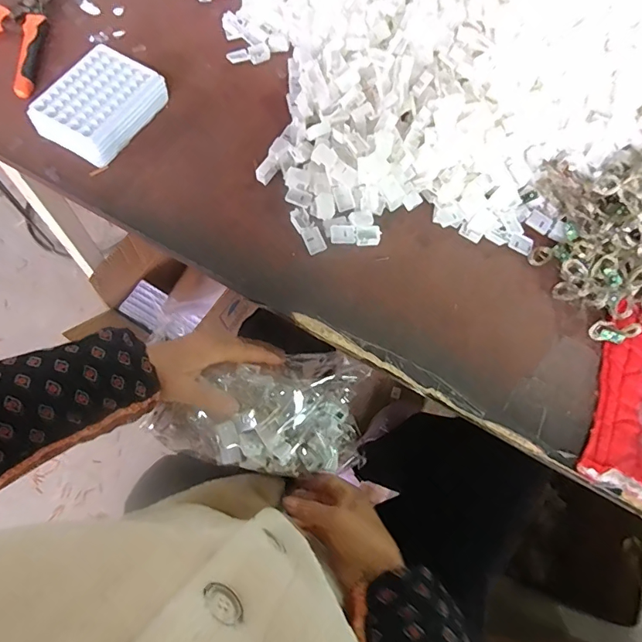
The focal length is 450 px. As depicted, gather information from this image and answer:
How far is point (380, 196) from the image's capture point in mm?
505

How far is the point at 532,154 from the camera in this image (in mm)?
538

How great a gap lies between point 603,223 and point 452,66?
0.816ft

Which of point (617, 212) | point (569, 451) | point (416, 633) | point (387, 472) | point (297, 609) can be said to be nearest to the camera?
point (297, 609)

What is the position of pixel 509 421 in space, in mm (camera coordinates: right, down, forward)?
(182, 98, 441)

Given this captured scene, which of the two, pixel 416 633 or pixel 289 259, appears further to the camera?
pixel 289 259

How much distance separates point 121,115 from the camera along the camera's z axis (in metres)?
0.508

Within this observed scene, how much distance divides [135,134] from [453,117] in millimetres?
365

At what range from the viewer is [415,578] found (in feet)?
1.212

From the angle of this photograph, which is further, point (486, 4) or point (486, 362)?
point (486, 4)

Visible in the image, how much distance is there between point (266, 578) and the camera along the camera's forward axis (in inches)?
10.45

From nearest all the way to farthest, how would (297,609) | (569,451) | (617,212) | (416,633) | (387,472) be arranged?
(297,609) → (416,633) → (569,451) → (617,212) → (387,472)

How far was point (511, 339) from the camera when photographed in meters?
0.482

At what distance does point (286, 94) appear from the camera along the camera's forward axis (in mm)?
577

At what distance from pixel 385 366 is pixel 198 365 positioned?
0.619ft

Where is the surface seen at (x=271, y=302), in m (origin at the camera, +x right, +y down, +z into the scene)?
(-0.053, -0.019, 0.480)

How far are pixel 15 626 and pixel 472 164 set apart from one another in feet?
1.749

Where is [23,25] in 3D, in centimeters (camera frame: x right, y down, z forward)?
(-37.4, -37.0, 56.7)

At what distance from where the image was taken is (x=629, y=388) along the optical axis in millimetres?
461

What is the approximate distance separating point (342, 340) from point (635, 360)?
0.302 metres

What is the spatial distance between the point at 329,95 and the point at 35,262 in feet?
3.573

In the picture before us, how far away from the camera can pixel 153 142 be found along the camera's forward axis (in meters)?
0.539

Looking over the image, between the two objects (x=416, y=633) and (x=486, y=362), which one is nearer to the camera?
(x=416, y=633)
